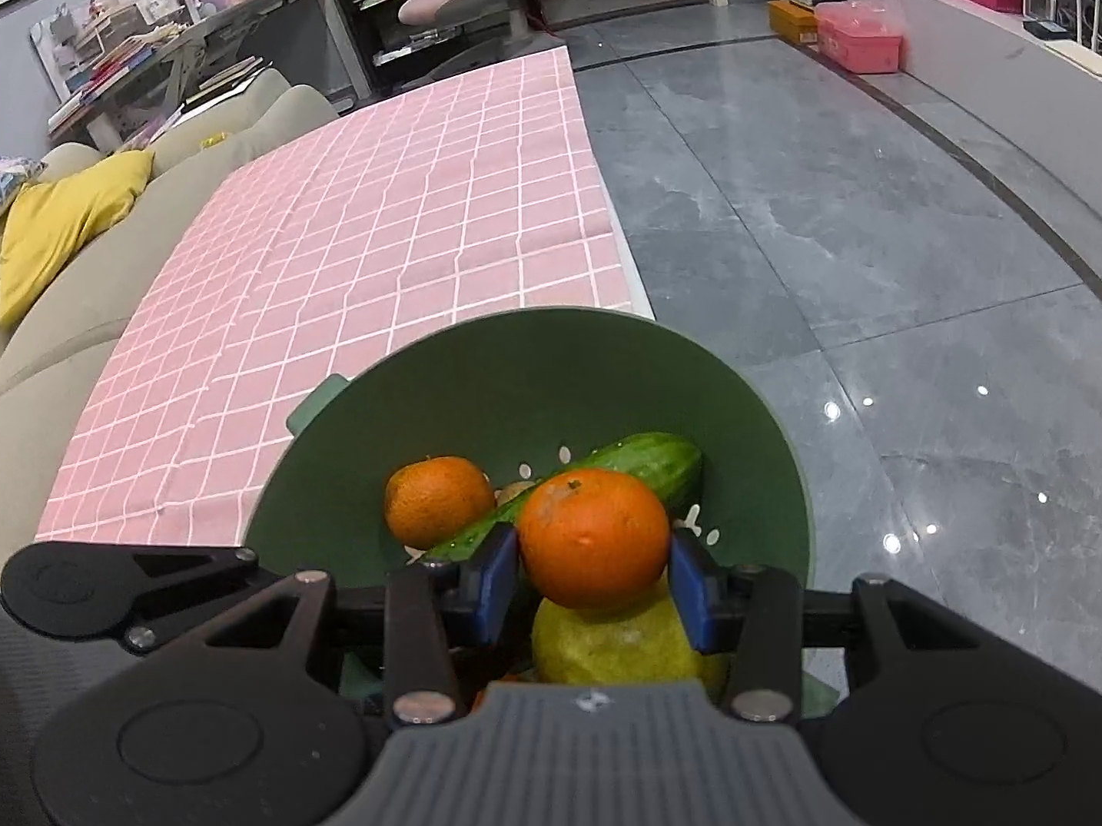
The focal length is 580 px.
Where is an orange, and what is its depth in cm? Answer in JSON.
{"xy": [592, 530], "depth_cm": 12.6}
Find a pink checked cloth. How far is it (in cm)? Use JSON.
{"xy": [451, 200], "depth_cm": 48.0}
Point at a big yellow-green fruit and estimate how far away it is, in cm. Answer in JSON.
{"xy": [639, 645], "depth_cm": 15.7}
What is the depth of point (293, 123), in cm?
115.6
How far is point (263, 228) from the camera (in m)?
0.556
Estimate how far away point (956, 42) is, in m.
1.144
